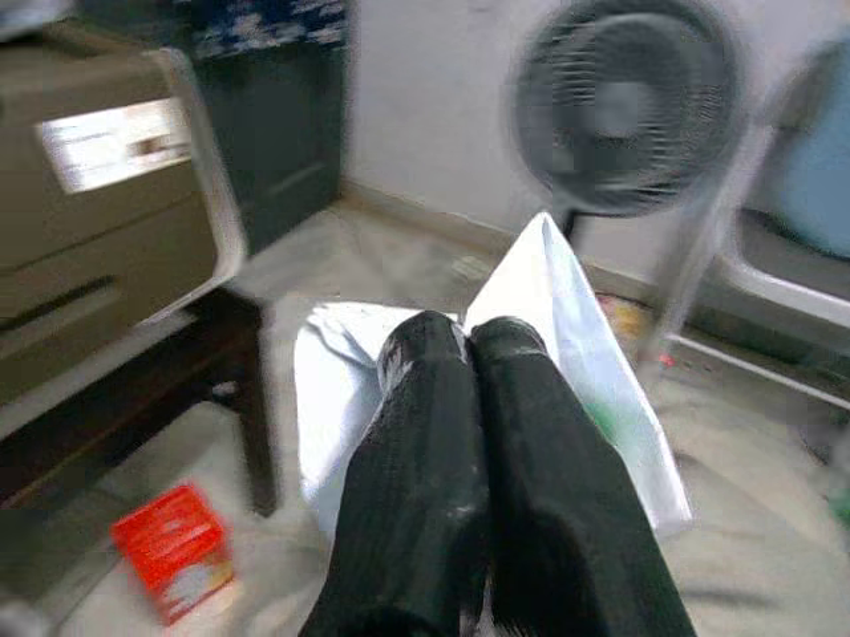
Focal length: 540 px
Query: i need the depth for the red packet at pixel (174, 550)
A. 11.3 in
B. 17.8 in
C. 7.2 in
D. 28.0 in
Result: D
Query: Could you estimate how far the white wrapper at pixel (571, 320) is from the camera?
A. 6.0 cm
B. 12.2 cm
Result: B
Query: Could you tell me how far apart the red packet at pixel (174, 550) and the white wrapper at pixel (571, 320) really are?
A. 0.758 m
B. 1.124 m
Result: A
